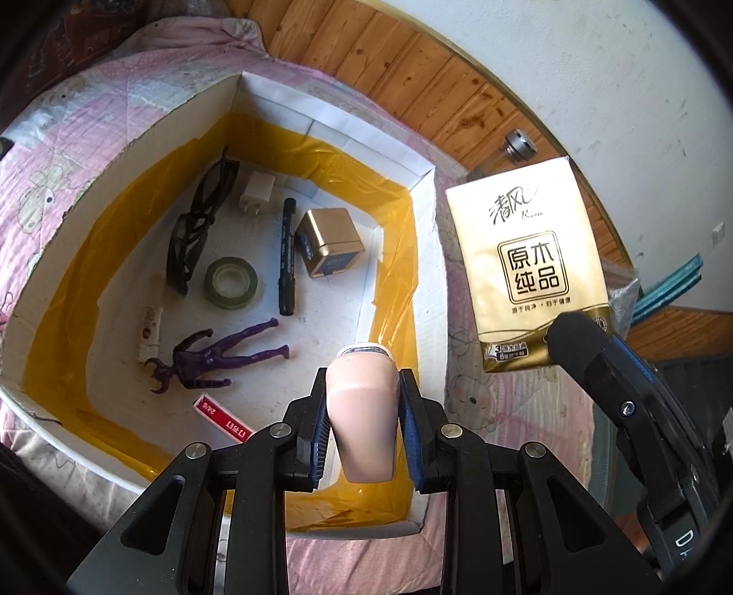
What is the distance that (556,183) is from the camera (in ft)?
0.249

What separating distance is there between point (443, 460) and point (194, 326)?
21.0 centimetres

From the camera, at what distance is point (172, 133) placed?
5.65 inches

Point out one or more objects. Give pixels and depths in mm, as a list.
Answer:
- white plug (258, 192): 260 mm
- white box (426, 183): 266 mm
- small red-and-white packet (222, 419): 157 mm
- black pen (287, 261): 256 mm
- gold cube (331, 240): 249 mm
- green tape roll (230, 282): 231 mm

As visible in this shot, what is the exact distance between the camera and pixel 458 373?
326 millimetres

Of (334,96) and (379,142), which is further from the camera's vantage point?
(334,96)

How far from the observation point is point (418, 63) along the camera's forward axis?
0.424 meters

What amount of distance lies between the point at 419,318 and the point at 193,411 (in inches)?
7.30

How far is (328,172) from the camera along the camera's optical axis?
0.279m

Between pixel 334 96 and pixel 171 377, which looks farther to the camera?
pixel 334 96

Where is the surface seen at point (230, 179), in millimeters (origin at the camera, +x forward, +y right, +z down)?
(239, -131, -123)

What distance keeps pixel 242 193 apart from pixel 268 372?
0.191 meters

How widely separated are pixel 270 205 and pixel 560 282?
0.283 meters

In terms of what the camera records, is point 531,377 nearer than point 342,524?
No

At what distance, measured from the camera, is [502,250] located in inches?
3.54

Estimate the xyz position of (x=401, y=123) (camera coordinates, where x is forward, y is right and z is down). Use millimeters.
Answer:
(539, 87, -405)

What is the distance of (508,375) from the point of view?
377 millimetres

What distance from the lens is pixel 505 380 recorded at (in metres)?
0.368
